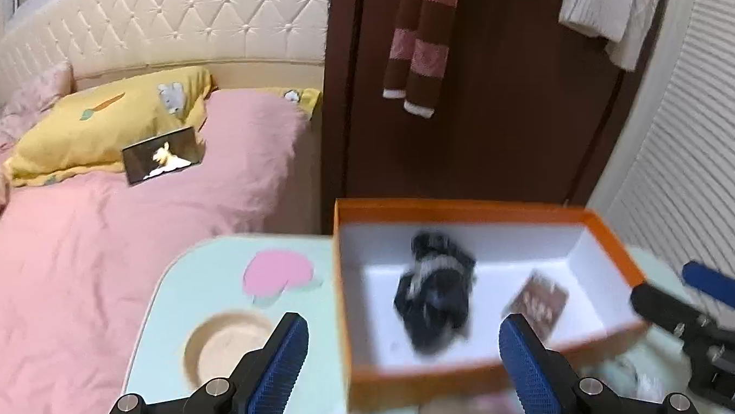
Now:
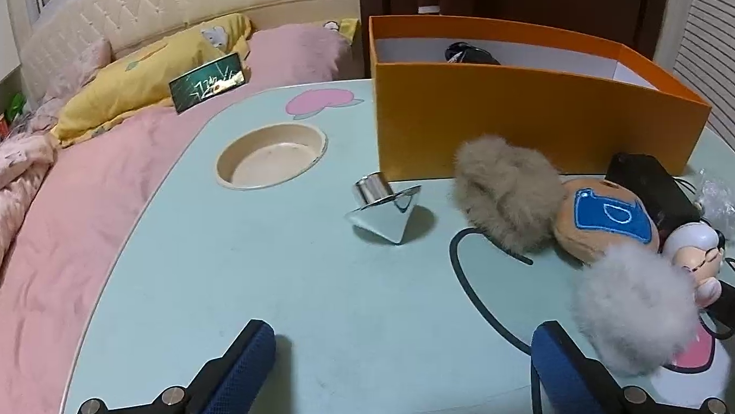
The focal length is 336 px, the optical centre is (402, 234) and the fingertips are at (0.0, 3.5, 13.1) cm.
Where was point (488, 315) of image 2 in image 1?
out of view
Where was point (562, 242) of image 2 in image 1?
out of view
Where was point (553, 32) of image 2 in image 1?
[523, 212]
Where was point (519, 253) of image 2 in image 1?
out of view
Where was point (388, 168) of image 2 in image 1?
[353, 412]
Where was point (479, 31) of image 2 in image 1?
[446, 215]
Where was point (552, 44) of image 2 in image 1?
[515, 220]
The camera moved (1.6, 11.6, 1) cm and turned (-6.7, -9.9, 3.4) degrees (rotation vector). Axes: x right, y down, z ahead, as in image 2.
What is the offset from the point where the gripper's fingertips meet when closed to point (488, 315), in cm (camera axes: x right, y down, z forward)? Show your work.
Same point in image 1: out of view, so can't triangulate
Depth by eye ≈ 12.4 cm
Right of the camera ≈ 3.3 cm
Down from the camera ≈ 3.1 cm
From the fingertips = (right, down, depth) − fingertips = (3.3, 3.1, 12.4) − (0.0, 3.5, 13.1) = (3.3, -0.4, -0.7) cm
If I closed now, would that point be between the fingertips? maybe
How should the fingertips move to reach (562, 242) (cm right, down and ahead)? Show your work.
Same point in image 1: out of view, so can't triangulate
Depth by eye ≈ 13.2 cm
Right of the camera ≈ 6.9 cm
Down from the camera ≈ 0.3 cm
From the fingertips = (right, down, depth) − fingertips = (6.9, 0.3, 13.2) − (0.0, 3.5, 13.1) = (6.9, -3.2, 0.1) cm
If I closed now, would that point be between the fingertips? no
